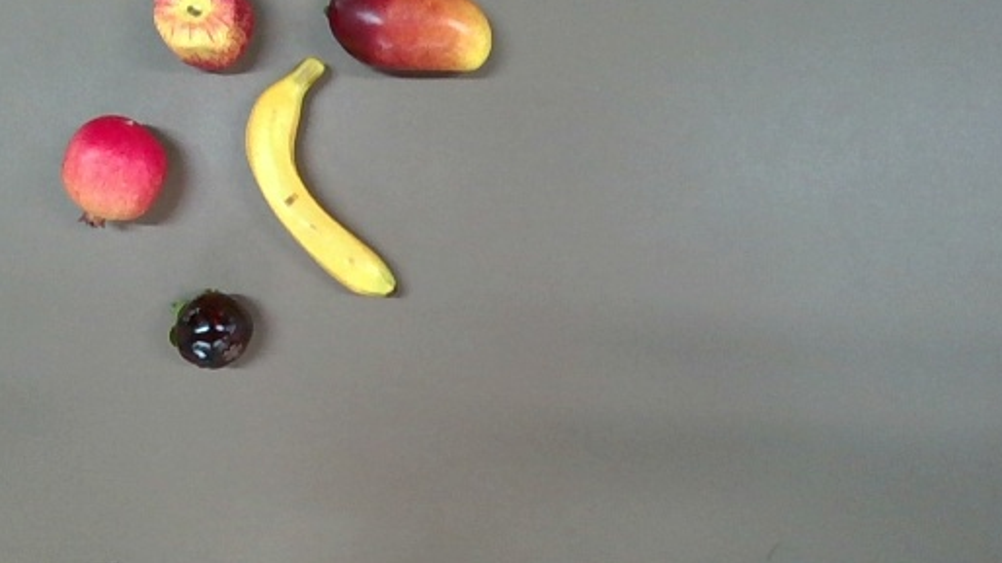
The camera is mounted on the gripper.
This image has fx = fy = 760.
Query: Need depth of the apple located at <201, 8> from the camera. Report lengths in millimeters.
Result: 535 mm
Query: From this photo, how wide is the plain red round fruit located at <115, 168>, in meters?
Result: 0.077 m
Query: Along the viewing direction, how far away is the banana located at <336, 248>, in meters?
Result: 0.580 m
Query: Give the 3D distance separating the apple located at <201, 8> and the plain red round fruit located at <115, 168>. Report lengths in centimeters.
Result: 13.0 cm
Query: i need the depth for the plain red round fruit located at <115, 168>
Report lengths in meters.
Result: 0.549 m
